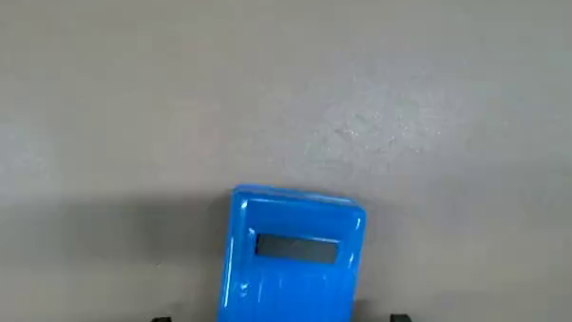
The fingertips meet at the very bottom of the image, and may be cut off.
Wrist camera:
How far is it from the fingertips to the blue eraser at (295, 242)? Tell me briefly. Distance is 40 mm.
